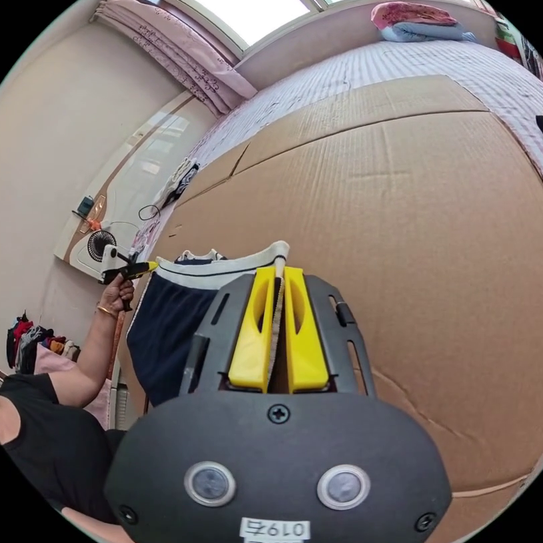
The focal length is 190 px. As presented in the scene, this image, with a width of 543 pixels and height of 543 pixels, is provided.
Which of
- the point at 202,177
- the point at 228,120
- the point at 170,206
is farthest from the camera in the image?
the point at 228,120

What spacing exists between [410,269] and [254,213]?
0.368m

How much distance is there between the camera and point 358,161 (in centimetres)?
30.9

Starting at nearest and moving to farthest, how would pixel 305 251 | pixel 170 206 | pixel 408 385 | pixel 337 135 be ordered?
pixel 408 385 < pixel 305 251 < pixel 337 135 < pixel 170 206

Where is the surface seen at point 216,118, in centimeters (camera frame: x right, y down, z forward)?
(-86.6, -230.6, 220.7)

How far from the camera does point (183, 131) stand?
1902 mm

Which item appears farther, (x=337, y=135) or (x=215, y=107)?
(x=215, y=107)

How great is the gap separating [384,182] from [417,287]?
187mm

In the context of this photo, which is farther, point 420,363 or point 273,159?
point 273,159

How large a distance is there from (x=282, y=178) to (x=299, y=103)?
766 millimetres

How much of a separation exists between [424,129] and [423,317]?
1.229 feet

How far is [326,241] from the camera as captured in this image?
28.7 centimetres

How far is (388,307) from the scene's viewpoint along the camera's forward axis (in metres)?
0.193

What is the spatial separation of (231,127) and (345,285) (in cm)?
190.1

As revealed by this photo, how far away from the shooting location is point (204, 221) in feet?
2.119

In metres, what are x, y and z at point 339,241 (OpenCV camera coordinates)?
(0.104, -0.046, 0.273)

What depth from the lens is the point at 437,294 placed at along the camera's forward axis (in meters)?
0.159

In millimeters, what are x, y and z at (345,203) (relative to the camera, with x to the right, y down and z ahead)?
(127, -117, 292)

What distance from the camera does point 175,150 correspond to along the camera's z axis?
1.854 meters

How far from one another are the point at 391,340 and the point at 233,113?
2745 millimetres

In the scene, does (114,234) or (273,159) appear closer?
(273,159)

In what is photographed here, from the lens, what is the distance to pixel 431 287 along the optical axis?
0.166m

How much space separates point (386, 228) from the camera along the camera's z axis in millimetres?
230
